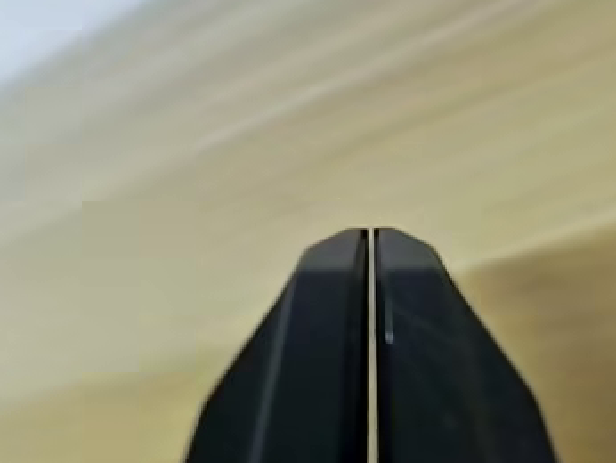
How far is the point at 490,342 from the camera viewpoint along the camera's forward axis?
69 millimetres

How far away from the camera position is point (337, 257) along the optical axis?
84 mm

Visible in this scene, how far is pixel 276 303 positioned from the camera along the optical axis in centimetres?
7.4

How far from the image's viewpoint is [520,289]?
4.03 inches

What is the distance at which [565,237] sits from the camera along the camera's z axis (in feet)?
0.344

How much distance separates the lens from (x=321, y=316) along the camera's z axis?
0.071 metres

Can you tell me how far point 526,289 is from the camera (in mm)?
102
